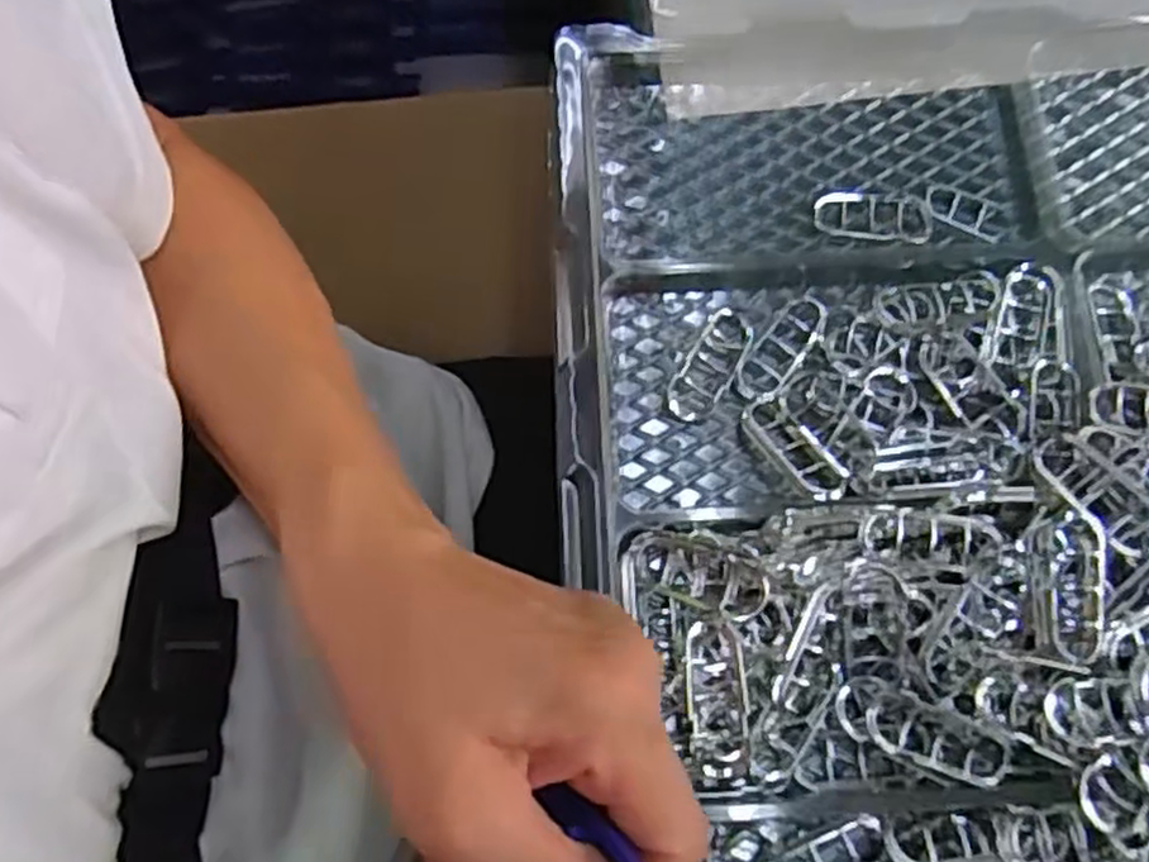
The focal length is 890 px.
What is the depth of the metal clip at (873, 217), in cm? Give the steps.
Edges: (812, 213), (934, 224)
Physical size ≈ 5.5 cm
Size in the image = √((934 − 812)² + (224 − 213)²) = 122 px
Distance from the camera = focal length × physical size / size in the image = 890 × 5.5 / 122 = 40.1 cm
